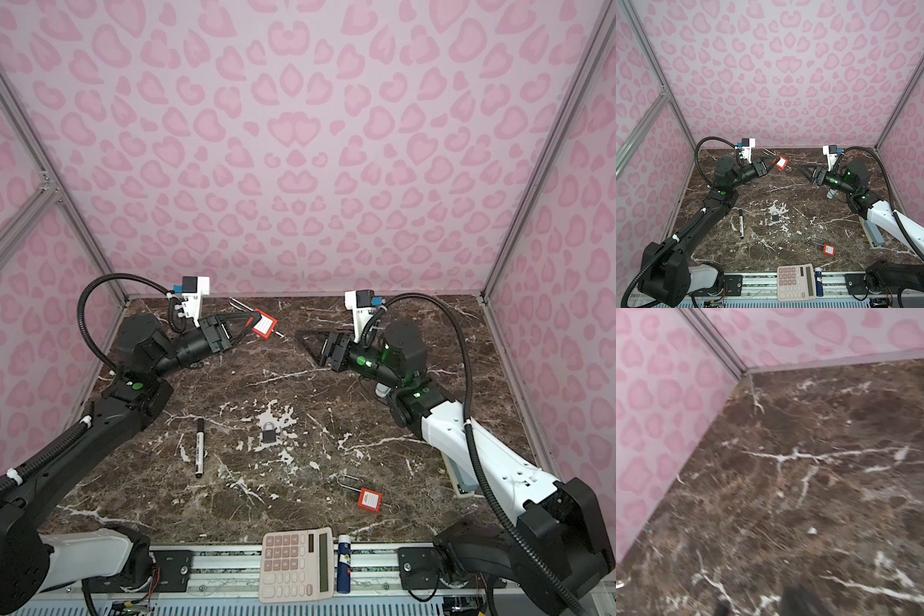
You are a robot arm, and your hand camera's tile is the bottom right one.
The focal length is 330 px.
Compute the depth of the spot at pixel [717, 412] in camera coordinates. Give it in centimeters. That's 88.2 centimeters.
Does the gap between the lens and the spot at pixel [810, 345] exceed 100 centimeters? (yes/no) no
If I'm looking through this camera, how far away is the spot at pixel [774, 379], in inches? Close to 29.4 inches.
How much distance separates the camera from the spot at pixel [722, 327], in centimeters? I'd say 78.4 centimeters.
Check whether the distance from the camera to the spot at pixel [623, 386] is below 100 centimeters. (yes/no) yes
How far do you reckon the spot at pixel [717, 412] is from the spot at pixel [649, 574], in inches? About 17.1 inches.
